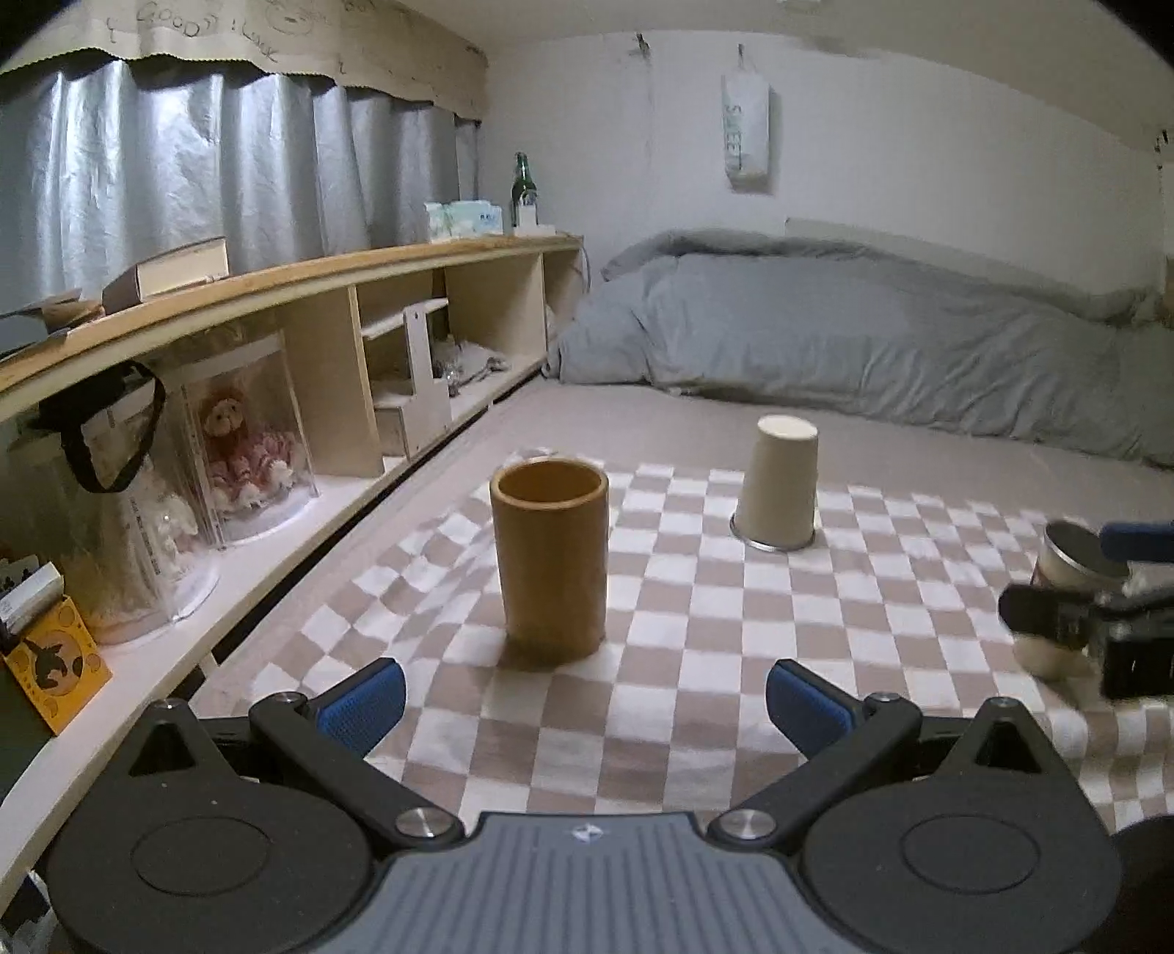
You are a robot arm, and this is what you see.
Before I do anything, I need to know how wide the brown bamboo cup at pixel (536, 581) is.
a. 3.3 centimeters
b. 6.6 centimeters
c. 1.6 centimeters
b
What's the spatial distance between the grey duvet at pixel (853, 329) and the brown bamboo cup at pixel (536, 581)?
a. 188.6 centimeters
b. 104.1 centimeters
b
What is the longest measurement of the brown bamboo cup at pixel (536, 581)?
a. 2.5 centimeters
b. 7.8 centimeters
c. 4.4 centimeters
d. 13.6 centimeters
d
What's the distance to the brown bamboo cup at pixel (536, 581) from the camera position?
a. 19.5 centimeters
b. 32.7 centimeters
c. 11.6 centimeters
b
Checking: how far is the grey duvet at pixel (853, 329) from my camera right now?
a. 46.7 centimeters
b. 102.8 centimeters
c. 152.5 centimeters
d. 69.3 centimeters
b
